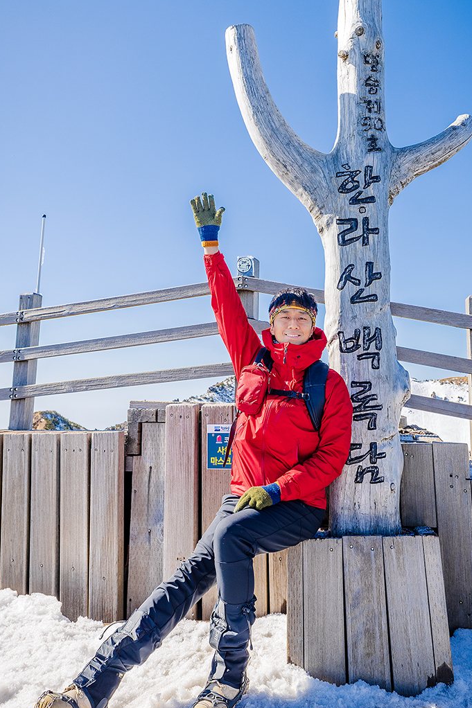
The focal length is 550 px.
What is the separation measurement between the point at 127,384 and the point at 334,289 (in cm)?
307

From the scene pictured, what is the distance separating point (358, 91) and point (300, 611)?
289 centimetres

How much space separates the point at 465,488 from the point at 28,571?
2751 millimetres

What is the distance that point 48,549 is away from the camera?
3625 mm

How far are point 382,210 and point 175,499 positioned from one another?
2.11m

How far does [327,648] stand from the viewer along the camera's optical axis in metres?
2.70

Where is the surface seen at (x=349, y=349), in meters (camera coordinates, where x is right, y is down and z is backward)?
(0.63, -0.03, -3.01)

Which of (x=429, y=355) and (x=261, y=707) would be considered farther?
(x=429, y=355)

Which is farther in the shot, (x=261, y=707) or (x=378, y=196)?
(x=378, y=196)

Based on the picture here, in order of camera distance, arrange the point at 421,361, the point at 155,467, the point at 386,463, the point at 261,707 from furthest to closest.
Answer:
the point at 421,361, the point at 155,467, the point at 386,463, the point at 261,707

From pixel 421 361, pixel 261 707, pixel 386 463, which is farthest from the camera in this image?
pixel 421 361

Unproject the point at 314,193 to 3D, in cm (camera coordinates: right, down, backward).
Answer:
(47, -96, -316)

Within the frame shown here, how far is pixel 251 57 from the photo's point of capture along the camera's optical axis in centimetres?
320

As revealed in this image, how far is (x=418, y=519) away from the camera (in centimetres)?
317

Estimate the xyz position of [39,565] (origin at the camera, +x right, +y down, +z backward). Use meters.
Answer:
(-1.24, 1.32, -3.64)

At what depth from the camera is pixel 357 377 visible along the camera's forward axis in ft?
9.77

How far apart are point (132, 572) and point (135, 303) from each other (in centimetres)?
290

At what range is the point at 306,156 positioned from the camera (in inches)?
125

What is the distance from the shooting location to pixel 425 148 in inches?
126

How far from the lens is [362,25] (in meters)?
3.14

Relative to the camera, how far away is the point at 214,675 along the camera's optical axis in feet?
7.90

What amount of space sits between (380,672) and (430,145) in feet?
9.38

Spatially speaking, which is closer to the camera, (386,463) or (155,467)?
(386,463)
